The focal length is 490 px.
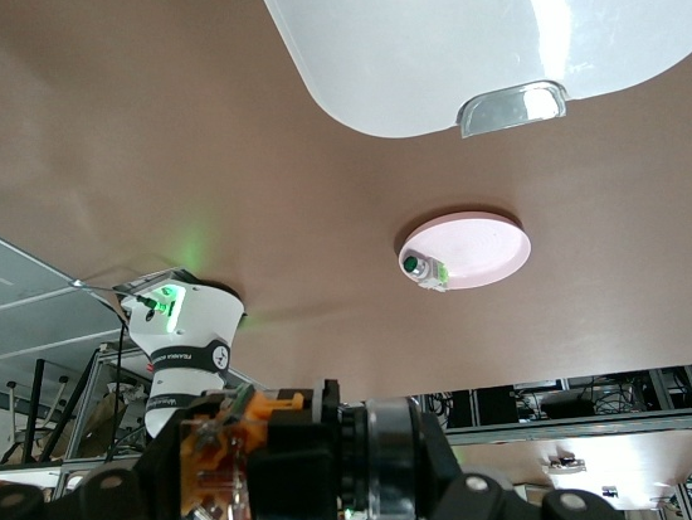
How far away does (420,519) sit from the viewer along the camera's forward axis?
0.423ft

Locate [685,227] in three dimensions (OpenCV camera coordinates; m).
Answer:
(0.456, -0.044, 0.659)

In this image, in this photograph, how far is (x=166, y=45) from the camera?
43.6 centimetres

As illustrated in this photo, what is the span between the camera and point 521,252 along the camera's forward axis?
0.693m

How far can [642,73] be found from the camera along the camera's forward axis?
28.2 centimetres

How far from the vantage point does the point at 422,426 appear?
0.463 ft

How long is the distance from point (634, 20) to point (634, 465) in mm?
2360

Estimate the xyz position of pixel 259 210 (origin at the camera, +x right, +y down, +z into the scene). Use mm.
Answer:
(-113, -64, 638)

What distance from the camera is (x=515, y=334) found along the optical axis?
96.7cm

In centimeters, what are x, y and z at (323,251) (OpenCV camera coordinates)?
(-3.3, -1.3, 72.1)

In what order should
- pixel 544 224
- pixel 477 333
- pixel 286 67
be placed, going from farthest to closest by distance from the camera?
pixel 477 333, pixel 544 224, pixel 286 67

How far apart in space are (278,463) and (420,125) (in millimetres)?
247

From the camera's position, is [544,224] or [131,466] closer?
[131,466]

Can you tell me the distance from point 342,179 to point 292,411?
0.470 meters

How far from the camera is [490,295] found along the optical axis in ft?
2.725

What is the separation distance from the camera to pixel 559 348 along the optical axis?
1.020 m

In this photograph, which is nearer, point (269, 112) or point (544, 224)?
point (269, 112)

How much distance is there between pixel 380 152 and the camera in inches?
21.61

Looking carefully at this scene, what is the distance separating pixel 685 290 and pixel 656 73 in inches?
26.32

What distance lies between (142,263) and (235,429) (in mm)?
692

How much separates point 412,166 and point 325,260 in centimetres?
23.2

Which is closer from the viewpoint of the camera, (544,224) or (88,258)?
(544,224)

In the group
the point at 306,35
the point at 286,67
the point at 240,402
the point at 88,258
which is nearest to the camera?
the point at 240,402
